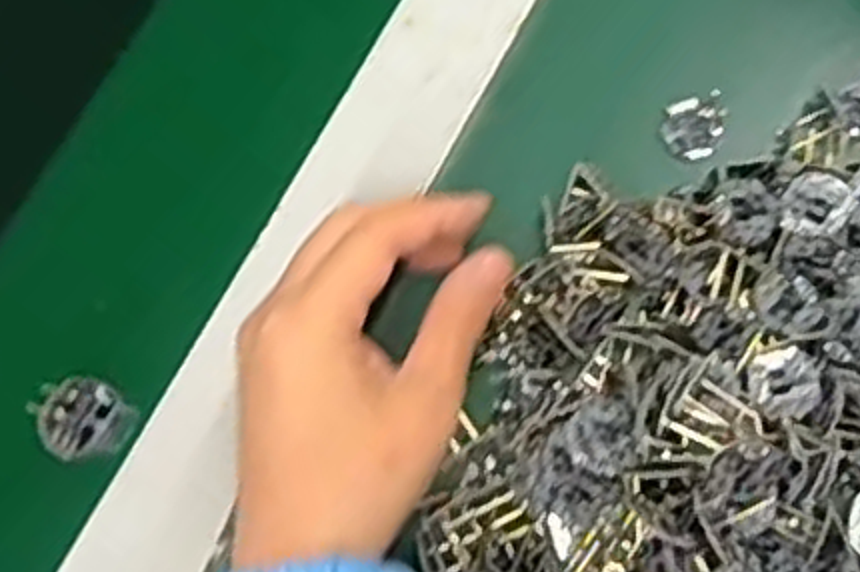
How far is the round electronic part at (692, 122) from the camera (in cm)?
44.5
